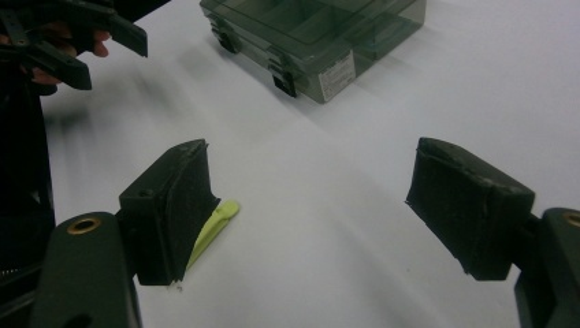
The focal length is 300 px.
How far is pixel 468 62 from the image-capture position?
22.5 cm

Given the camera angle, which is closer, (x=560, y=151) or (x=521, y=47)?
(x=560, y=151)

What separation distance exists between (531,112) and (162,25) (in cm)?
46.4

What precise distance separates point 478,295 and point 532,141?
0.100m

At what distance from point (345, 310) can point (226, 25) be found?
277mm

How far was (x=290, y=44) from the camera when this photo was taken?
0.740ft

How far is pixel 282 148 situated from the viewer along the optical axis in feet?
0.751

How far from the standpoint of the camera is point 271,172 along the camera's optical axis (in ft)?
0.717

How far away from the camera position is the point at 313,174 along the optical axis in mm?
206

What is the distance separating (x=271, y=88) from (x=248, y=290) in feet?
0.584

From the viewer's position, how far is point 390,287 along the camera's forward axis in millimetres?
152

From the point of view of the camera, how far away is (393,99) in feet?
0.742

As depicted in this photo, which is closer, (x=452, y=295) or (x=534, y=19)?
(x=452, y=295)

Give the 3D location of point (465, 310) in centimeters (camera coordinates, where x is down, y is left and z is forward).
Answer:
(6.8, -8.1, 13.6)

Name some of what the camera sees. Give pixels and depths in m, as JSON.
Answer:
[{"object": "clip", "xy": [214, 227], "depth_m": 0.197}, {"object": "box", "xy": [322, 33], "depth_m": 0.222}]

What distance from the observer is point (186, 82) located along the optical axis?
1.075 ft

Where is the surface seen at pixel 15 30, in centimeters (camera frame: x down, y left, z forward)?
(-10.1, 20.7, 22.4)

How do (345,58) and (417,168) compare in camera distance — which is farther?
(345,58)
